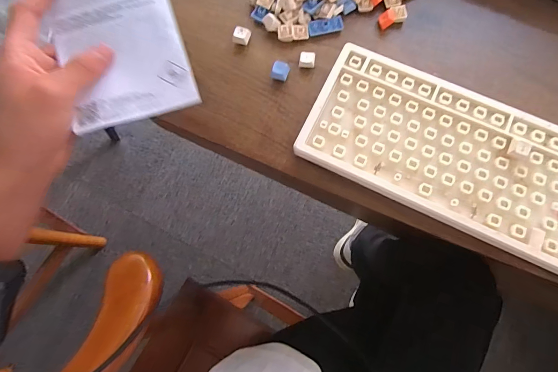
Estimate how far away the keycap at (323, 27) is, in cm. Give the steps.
Opposite edges: (307, 30), (343, 23)
True span ~ 4.4 cm
Apparent span = sqrt((343 - 307)**2 + (30 - 23)**2) = 37 px
Focal length ~ 330 px
Distance from the camera = focal length * true span / apparent span = 330 * 4.4 / 37 = 39.2 cm
